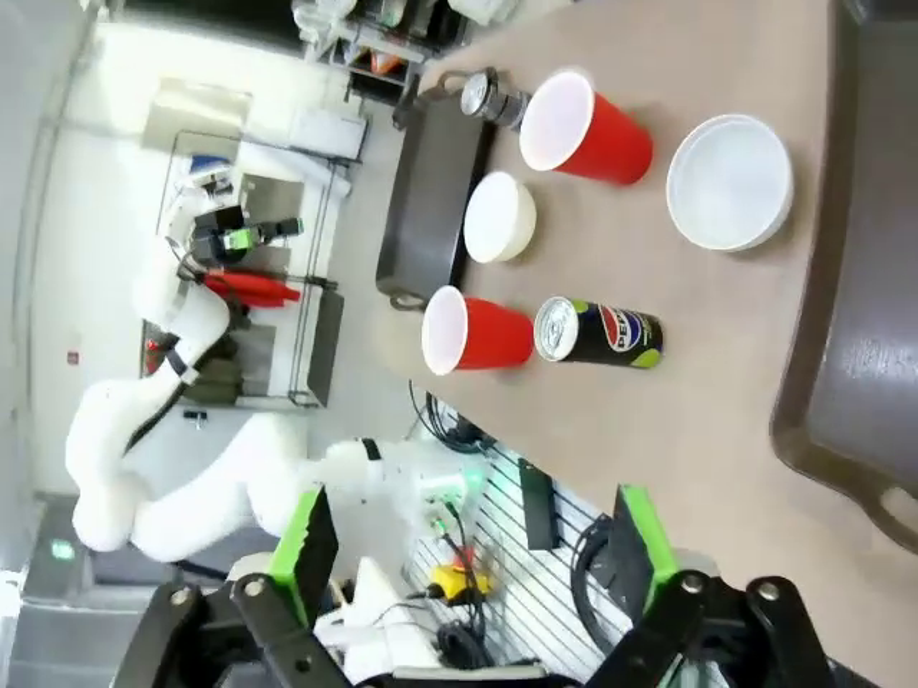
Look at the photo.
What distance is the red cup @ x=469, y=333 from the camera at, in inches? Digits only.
21.4
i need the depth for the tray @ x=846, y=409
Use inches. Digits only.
11.7
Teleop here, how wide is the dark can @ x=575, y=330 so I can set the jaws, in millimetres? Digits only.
45
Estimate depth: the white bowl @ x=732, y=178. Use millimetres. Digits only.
394
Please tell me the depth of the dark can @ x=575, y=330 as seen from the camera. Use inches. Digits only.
15.5
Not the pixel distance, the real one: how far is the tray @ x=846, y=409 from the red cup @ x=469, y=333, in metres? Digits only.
0.367
